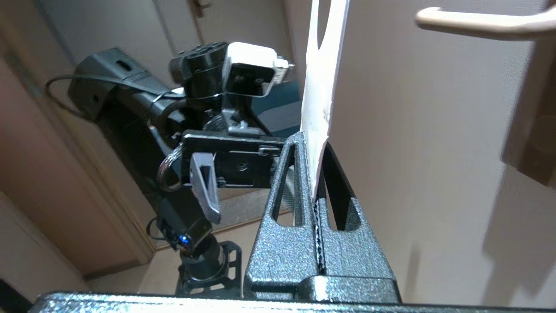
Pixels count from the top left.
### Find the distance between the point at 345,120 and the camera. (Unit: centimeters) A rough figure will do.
77 centimeters

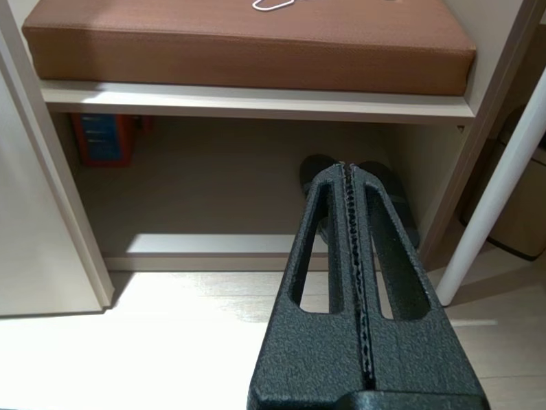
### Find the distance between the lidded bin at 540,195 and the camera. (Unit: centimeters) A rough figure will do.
92 centimeters

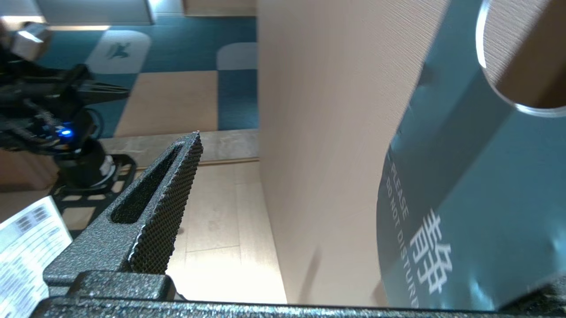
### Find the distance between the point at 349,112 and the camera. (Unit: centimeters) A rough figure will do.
31 centimeters

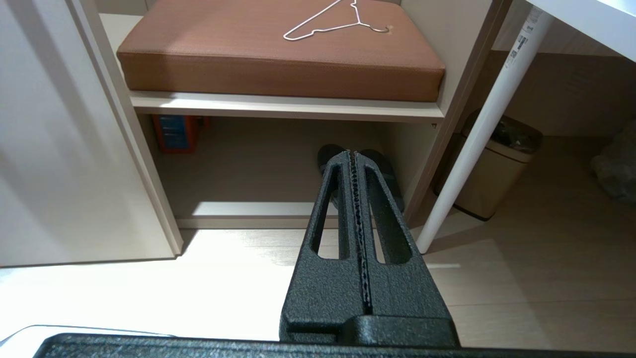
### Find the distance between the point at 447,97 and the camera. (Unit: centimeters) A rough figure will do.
70 centimeters

